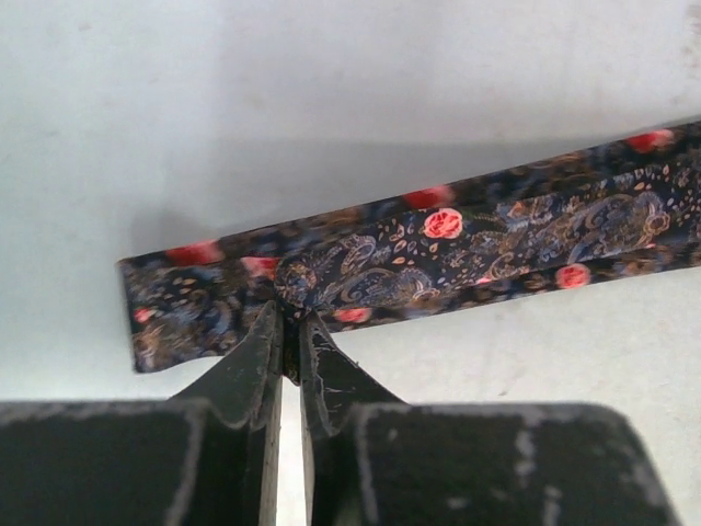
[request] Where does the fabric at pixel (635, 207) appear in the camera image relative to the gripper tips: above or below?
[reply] Above.
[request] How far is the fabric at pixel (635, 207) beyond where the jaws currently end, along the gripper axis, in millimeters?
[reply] ~39 mm.
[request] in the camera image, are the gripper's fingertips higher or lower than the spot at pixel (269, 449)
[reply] Higher.
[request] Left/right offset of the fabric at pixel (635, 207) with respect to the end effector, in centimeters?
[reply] Right by 12.2 cm.
